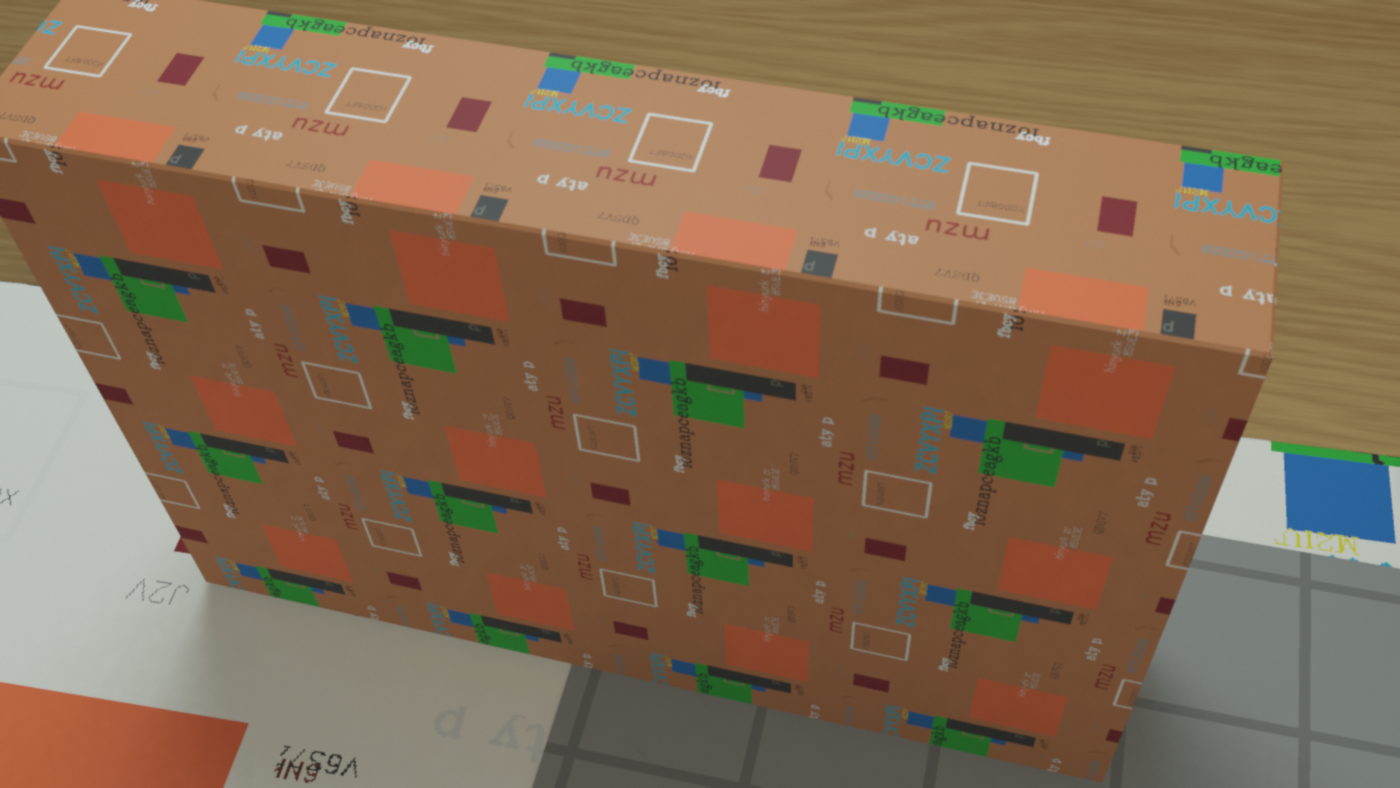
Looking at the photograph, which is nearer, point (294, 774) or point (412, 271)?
point (412, 271)

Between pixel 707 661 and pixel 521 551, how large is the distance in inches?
2.61

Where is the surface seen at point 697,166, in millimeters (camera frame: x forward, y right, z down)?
(333, -1, -49)

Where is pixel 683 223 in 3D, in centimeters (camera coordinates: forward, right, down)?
(32.3, -0.3, -3.5)

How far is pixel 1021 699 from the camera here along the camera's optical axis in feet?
1.39

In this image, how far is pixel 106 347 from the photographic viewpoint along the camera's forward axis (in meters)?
0.41

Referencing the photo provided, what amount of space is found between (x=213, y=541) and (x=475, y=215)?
20.2cm

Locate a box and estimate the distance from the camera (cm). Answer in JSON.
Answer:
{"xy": [654, 358], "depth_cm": 34.7}

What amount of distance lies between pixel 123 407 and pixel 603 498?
0.14 meters

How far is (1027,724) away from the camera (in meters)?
0.43

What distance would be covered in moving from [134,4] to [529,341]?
0.13 m

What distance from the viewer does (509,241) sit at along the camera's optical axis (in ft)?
1.08

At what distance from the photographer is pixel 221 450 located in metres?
0.43

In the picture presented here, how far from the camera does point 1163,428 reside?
0.32m

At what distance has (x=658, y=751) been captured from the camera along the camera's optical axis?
463mm

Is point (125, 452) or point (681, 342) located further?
point (125, 452)

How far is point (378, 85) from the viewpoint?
0.35 meters

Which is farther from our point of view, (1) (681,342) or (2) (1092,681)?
(2) (1092,681)
